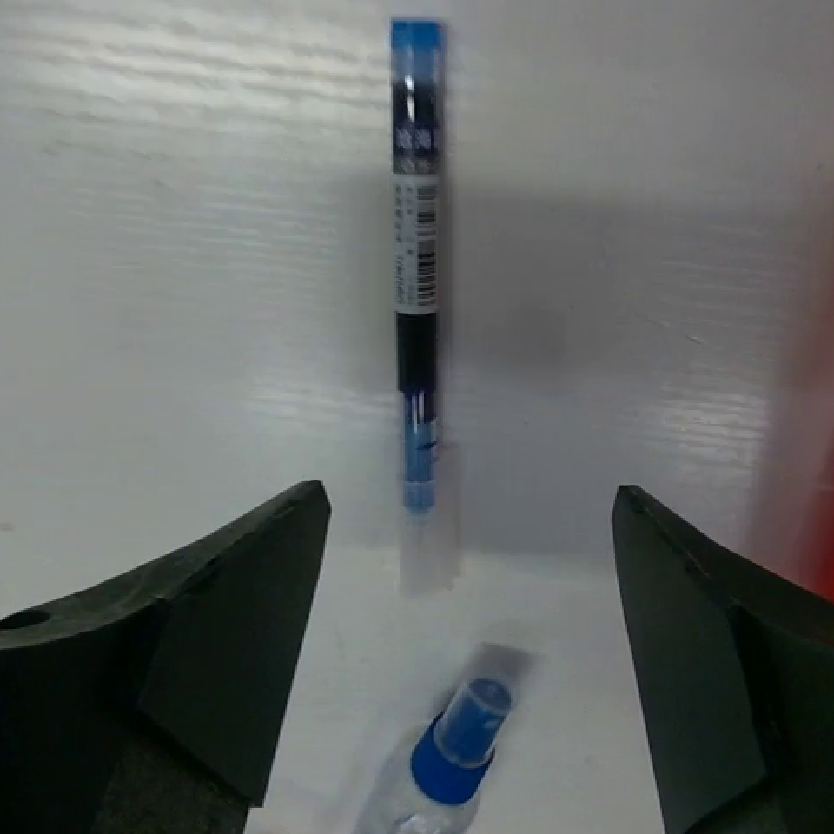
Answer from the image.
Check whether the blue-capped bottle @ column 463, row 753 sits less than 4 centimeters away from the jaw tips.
Nope.
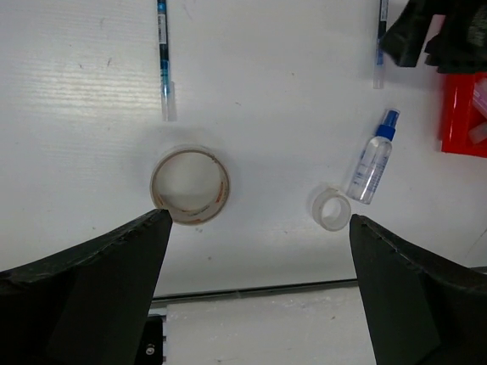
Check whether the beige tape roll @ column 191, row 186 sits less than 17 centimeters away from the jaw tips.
Nope.
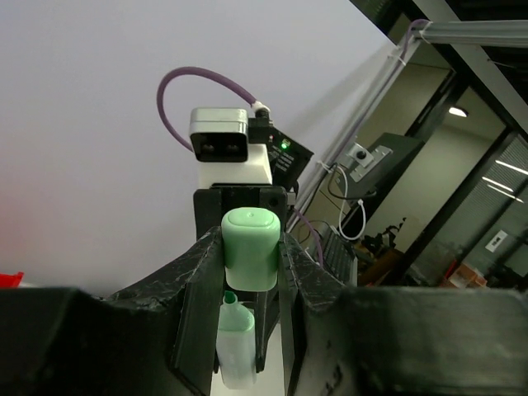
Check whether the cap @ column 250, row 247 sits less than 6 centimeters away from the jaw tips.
Yep.
